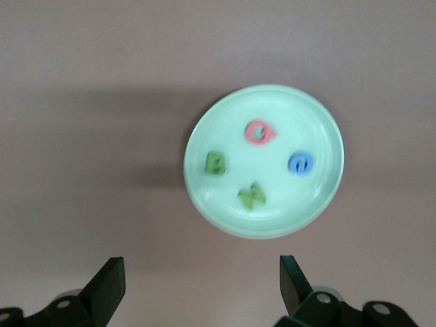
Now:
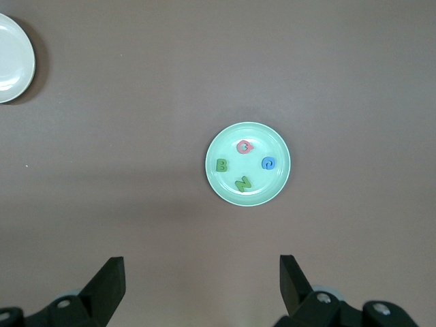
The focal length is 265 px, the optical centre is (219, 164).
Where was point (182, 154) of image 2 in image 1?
[144, 142]
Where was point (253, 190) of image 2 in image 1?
[268, 210]
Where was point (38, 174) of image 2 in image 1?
out of view
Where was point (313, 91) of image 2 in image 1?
[409, 25]
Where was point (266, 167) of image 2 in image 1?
[295, 170]
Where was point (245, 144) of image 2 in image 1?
[261, 127]
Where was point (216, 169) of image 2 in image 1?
[206, 172]
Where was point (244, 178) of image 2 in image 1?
[254, 187]
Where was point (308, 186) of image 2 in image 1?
[364, 203]
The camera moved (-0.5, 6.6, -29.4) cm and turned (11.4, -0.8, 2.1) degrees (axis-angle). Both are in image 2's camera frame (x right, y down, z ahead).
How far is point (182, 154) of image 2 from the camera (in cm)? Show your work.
In image 1: (144, 142)
Lens distortion: small
Without the rotation = (144, 142) rotated by (-11.4, 0.8, -2.1) degrees = (148, 198)
Parallax in y = 198 − 154 = 44 px
Pixels from centre = 198 − 164 = 34 px
Depth = (focal length × move down − pixels from centre × move ahead) ÷ parallax = (265 × 6.6 − 34 × (-29.4)) ÷ 44 = (1749 − (-999.6)) ÷ 44 = 2748.6 ÷ 44 = 62.5 cm
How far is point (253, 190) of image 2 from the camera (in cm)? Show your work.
In image 1: (268, 210)
Lens distortion: small
Without the rotation = (268, 210) rotated by (-11.4, 0.8, -2.1) degrees = (277, 265)
Parallax in y = 265 − 190 = 75 px
Pixels from centre = 265 − 164 = 101 px
Depth = (focal length × move down − pixels from centre × move ahead) ÷ parallax = (265 × 6.6 − 101 × (-29.4)) ÷ 75 = (1749 − (-2969.4)) ÷ 75 = 4718.4 ÷ 75 = 62.9 cm
